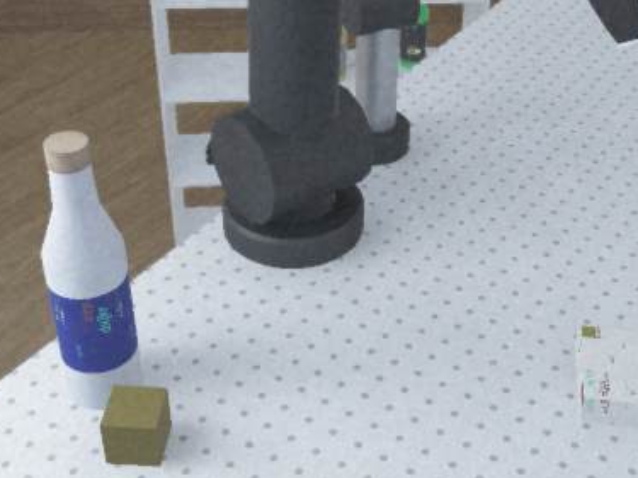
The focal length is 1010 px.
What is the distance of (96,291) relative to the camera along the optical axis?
74.7 centimetres

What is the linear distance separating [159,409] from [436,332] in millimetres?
257

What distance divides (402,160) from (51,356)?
43.8cm

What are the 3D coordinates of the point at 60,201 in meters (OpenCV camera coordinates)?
(-0.181, -0.027, 0.715)

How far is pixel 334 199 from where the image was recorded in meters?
0.984

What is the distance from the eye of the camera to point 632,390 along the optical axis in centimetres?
79.3

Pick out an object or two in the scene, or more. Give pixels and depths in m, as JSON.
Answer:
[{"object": "box", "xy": [625, 378], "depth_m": 0.803}, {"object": "cube", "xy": [136, 426], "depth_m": 0.749}, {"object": "bottle", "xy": [87, 279], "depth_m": 0.738}]

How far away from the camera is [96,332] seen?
0.769m

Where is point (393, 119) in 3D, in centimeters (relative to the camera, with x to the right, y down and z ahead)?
(8.2, -13.0, 109.3)

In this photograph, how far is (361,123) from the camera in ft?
3.063

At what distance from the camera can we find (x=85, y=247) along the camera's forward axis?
0.730 m

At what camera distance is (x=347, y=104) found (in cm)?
93.3

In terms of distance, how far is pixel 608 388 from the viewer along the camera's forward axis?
2.606 feet
